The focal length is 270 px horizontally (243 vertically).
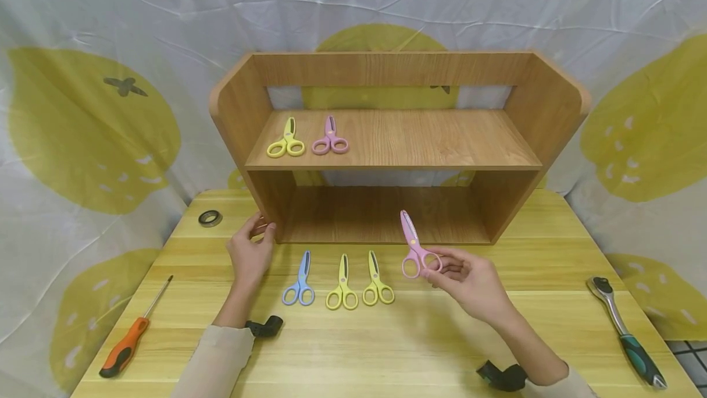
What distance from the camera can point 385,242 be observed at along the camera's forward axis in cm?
63.6

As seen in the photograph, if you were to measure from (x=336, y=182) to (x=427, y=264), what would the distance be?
0.404 m

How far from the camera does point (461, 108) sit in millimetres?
573

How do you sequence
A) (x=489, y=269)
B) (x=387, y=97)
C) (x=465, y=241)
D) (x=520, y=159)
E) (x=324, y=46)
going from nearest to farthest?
(x=489, y=269)
(x=520, y=159)
(x=324, y=46)
(x=387, y=97)
(x=465, y=241)

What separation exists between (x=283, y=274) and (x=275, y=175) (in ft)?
0.780

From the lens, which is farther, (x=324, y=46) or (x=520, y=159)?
(x=324, y=46)

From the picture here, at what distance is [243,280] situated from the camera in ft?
1.565

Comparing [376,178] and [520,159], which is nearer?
[520,159]

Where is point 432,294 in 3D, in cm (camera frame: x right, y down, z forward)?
(15.9, 21.3, 54.4)

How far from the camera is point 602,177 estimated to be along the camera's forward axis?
61.1 cm

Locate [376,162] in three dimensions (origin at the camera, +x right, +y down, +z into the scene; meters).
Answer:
(0.038, -0.066, 0.447)

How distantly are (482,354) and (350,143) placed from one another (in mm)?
469

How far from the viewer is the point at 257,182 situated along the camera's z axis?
513 mm

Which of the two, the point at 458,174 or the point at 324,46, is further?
the point at 458,174

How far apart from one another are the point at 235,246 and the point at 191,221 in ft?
0.923

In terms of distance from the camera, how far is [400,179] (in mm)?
736

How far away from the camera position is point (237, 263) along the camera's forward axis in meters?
0.497

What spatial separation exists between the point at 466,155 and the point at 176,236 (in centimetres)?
67.3

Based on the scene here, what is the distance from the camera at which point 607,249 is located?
0.603m

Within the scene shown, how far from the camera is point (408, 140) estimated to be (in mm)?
485

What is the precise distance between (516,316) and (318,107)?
53.6cm

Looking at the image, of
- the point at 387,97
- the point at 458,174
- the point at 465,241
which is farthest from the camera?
the point at 458,174

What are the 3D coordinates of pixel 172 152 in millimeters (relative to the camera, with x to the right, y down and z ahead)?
(-423, -120, 662)
